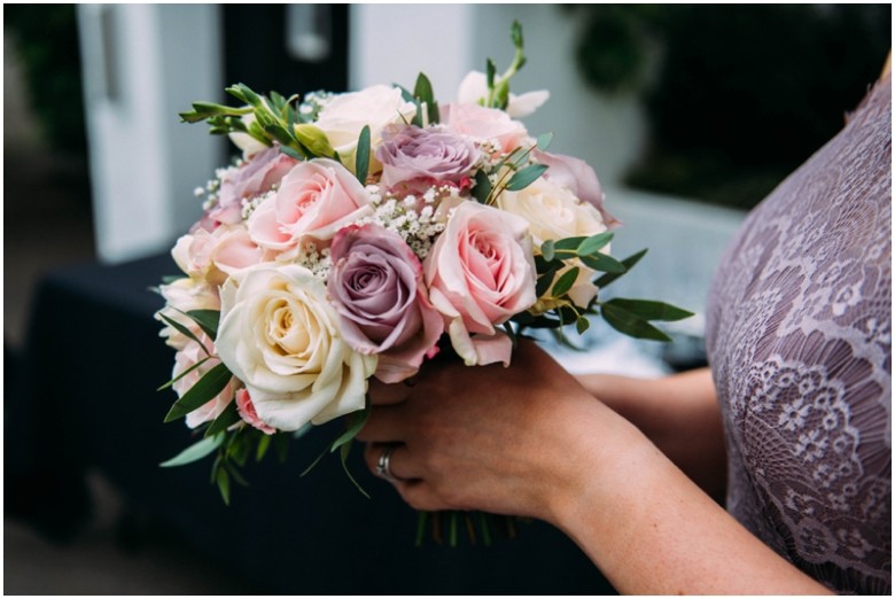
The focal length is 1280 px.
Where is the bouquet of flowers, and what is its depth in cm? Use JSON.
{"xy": [373, 254], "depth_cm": 58.9}
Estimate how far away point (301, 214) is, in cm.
61.1
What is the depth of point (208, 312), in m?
0.629
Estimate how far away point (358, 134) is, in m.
0.638
